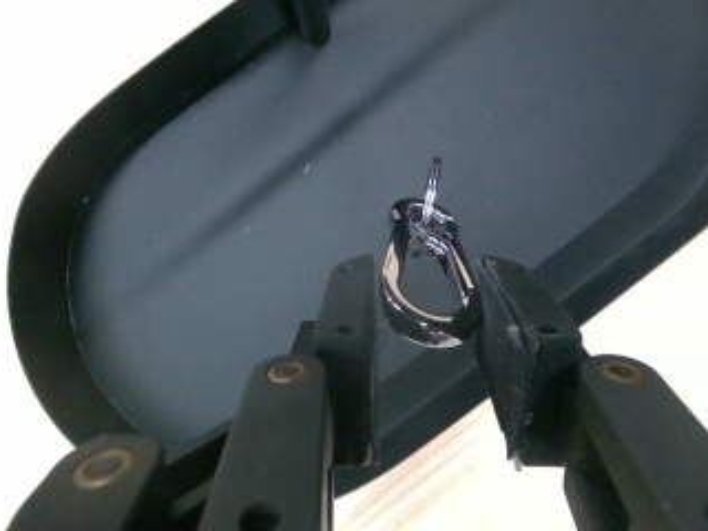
<question>How much distance separates the camera from the spot at <85, 167> (centimeters)? No need to be exact. Answer in a sentence.</question>
<answer>Seen from the camera, the spot at <85, 167> lies at a depth of 18 cm.</answer>
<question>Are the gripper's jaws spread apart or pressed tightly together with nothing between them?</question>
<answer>The jaws are spread apart.</answer>
<question>Say how far the dark oval tray at <189, 255> is from the spot at <215, 403>. Report lengths in centimeters. No need to be exact. Answer in a sentence.</question>
<answer>Measured point to point, the dark oval tray at <189, 255> and the spot at <215, 403> are 6 cm apart.</answer>
<question>Say the depth of the spot at <640, 317>. Report lengths in centimeters. No need to be exact. Answer in a sentence.</question>
<answer>In camera coordinates, the spot at <640, 317> has a depth of 19 cm.</answer>
<question>What depth does the camera see the dark oval tray at <189, 255> at (centimeters)? No need to be exact. Answer in a sentence.</question>
<answer>Seen from the camera, the dark oval tray at <189, 255> lies at a depth of 19 cm.</answer>
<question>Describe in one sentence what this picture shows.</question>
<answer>A black two-jawed gripper is positioned around a shiny metal clip with a small ring attached, above a dark tray with a rounded end on a pale surface.</answer>
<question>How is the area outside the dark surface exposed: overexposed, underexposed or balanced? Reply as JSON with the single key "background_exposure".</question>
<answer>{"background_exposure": "overexposed"}</answer>
